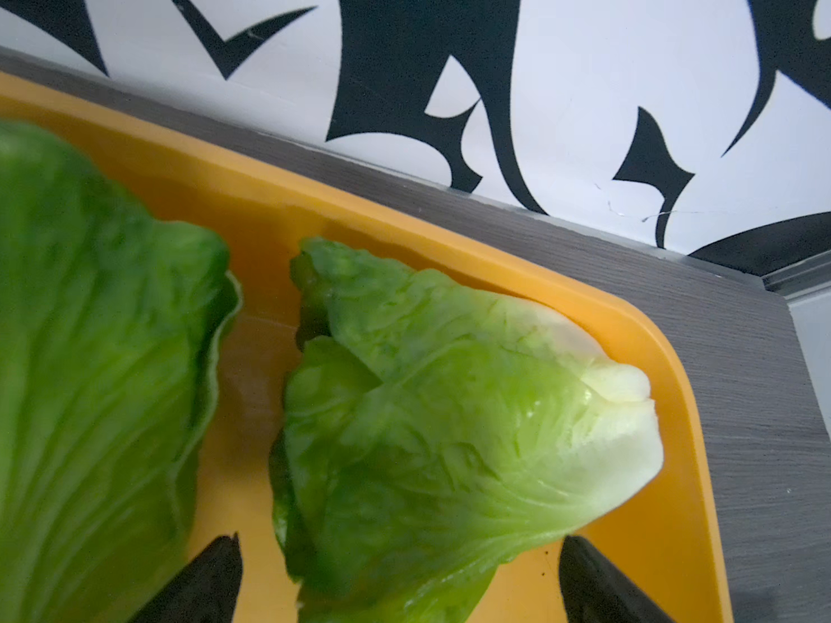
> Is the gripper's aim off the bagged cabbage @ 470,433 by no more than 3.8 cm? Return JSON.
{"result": true}
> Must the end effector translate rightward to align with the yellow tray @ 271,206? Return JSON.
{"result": false}
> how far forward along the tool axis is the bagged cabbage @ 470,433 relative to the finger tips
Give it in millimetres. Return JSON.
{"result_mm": 20}
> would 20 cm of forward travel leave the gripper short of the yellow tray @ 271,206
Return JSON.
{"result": false}
